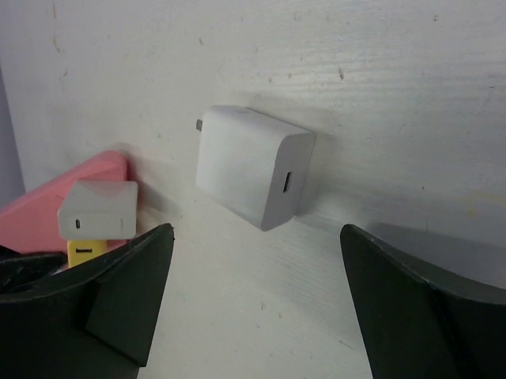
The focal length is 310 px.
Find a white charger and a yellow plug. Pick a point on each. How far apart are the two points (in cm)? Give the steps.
White charger: pixel (254, 154), depth ≈ 15.7 cm
Yellow plug: pixel (83, 250), depth ≈ 25.7 cm
Difference in the image plane ≈ 15.9 cm
Depth difference = 25.7 - 15.7 = 10.0 cm
Straight-line distance = √(difference in the image plane² + depth difference²) = √(15.9² + 10.0²) = 18.8 cm
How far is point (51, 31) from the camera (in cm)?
37.7
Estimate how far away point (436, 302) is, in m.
0.070
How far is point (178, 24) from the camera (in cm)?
22.2
